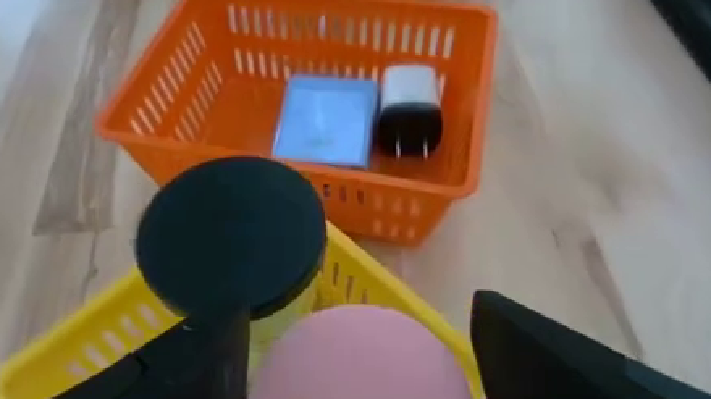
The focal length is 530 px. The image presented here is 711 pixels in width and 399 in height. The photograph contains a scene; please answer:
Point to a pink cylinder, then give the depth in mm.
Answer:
[359, 391], 73 mm

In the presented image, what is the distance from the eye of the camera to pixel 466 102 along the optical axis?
24.2cm

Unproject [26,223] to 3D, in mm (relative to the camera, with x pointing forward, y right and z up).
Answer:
(248, -163, -12)

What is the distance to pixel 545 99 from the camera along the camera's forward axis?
11.64 inches

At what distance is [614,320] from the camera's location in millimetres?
219

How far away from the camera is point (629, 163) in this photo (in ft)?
0.879

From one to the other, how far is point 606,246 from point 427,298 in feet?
0.277

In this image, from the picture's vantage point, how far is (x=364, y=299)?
0.590ft

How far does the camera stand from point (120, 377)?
0.212 feet

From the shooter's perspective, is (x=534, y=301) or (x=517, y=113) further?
(x=517, y=113)

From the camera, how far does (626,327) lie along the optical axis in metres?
0.217

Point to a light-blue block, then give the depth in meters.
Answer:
(323,120), 0.245 meters

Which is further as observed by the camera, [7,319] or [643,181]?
[643,181]

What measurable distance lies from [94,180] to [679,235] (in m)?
0.281

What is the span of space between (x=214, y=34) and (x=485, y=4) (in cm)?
17.7

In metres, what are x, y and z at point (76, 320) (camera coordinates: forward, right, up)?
(0.156, -0.087, -0.038)

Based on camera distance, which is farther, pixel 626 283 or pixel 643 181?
pixel 643 181

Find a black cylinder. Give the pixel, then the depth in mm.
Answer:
(233, 233), 124 mm

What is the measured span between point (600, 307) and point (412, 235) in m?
0.082

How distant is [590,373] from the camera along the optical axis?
0.233 ft
